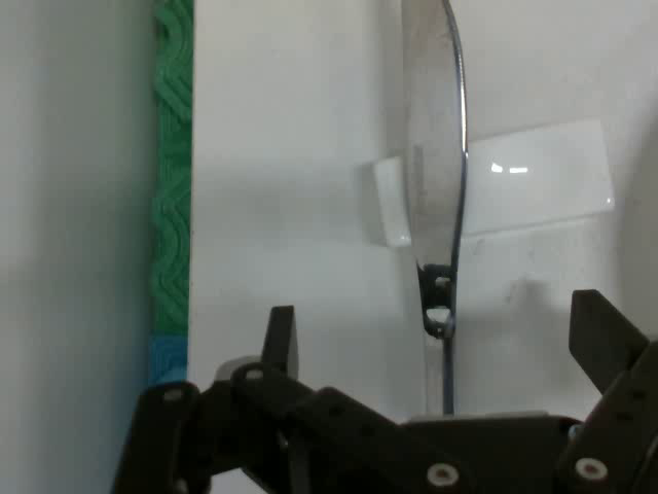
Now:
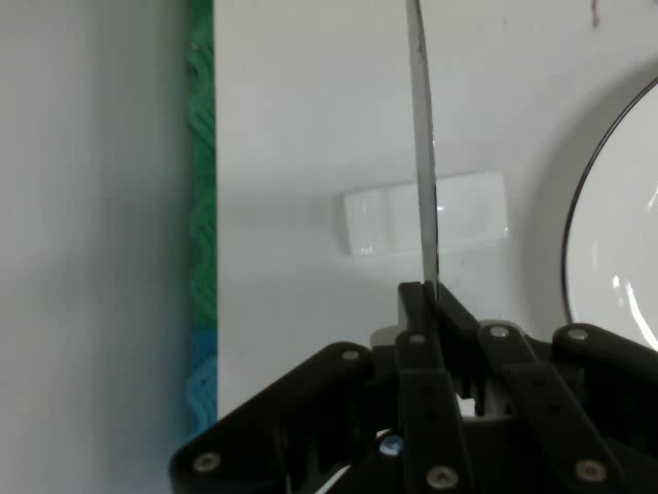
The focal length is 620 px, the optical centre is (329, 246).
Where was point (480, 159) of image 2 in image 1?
[560, 109]
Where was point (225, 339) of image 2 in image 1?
[201, 348]
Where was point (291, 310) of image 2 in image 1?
hidden
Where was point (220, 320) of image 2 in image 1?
[195, 323]
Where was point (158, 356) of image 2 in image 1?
[111, 367]
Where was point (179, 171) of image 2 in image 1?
[142, 147]
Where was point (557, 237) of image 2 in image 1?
out of view
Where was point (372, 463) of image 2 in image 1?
on the gripper
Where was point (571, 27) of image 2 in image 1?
out of view
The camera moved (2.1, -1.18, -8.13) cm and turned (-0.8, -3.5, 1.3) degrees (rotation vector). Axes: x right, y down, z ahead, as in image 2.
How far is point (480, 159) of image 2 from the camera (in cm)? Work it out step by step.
Same point in image 1: (560, 109)
Lens distortion: small
With the camera's turn undone = (560, 109) rotated by (0.8, 3.5, -1.3) degrees = (602, 91)
Disparity in x = 602 − 480 = 122 px
Pixels from centre = 602 − 329 = 273 px
Depth = (focal length × move right − pixels from centre × move ahead) / disparity = (620 × 2.1 − 273 × (-8.13)) / 122 = (1302 − (-2219.49)) / 122 = 3521.49 / 122 = 28.9 cm
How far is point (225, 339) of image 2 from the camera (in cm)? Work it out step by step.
Same point in image 1: (201, 348)
Lens distortion: small
With the camera's turn undone = (201, 348) rotated by (0.8, 3.5, -1.3) degrees = (242, 341)
Disparity in x = 242 − 225 = 17 px
Pixels from centre = 242 − 329 = -87 px
Depth = (focal length × move right − pixels from centre × move ahead) / disparity = (620 × 2.1 − (-87) × (-8.13)) / 17 = (1302 − 707.31) / 17 = 594.69 / 17 = 35.0 cm
